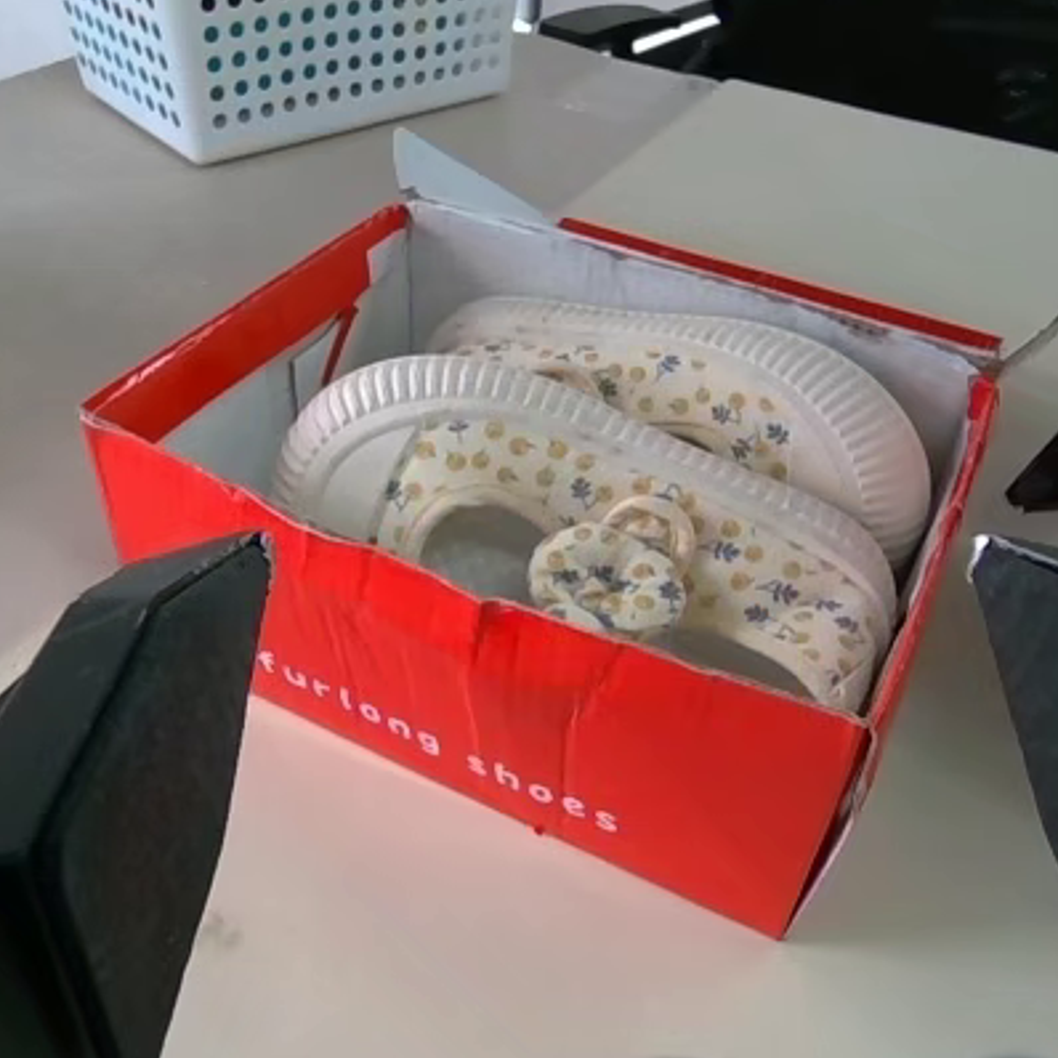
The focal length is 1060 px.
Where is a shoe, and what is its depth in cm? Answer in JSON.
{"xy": [758, 394], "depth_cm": 28.4}
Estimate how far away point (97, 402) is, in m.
0.26
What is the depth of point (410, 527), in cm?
26.8
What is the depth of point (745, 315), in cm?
31.5
